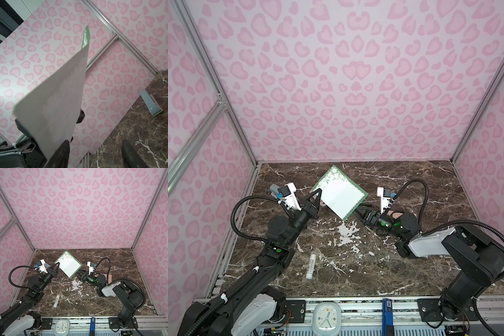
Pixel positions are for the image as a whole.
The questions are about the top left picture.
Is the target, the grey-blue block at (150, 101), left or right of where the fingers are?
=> right
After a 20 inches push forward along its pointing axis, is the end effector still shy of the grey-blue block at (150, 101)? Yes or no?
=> No
